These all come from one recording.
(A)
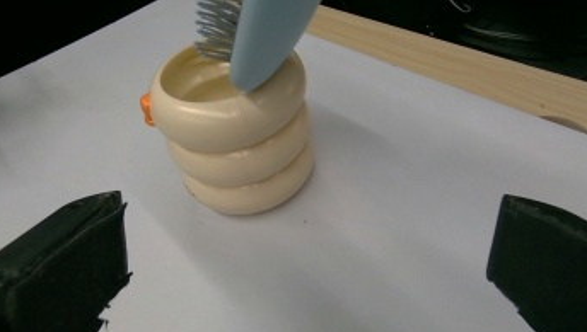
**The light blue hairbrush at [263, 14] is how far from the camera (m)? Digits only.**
0.147

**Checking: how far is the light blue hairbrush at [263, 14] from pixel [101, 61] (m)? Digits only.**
0.398

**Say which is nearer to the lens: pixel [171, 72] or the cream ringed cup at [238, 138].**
cream ringed cup at [238, 138]

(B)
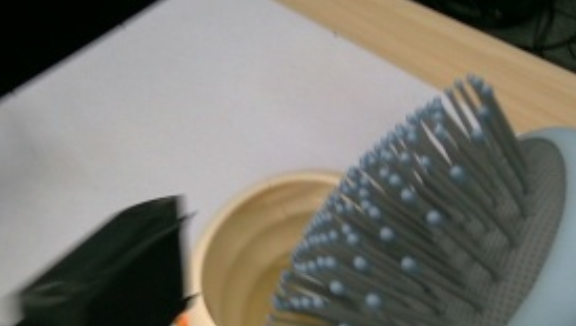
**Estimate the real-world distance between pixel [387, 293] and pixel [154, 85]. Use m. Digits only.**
0.395

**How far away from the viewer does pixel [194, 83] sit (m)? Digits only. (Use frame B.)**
0.425

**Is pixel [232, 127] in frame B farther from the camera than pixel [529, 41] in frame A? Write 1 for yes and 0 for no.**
0

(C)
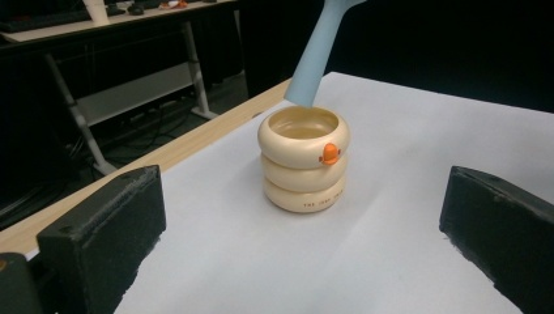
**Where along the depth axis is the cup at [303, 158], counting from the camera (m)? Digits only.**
0.285

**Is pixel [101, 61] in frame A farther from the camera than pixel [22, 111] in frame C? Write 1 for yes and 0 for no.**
0

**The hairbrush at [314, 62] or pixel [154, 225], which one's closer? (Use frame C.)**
pixel [154, 225]

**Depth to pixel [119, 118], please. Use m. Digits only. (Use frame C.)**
1.920

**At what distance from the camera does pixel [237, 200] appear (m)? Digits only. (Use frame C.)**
0.362

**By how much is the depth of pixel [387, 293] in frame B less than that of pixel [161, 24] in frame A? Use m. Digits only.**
0.434

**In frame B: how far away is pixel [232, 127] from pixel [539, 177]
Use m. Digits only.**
0.324

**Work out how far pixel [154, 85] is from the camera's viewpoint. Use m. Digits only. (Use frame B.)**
0.436

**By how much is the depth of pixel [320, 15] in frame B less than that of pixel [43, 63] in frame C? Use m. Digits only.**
0.778

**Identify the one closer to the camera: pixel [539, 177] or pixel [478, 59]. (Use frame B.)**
pixel [539, 177]

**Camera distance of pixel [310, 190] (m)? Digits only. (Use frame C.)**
0.309

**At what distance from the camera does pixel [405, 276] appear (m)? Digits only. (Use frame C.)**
0.268

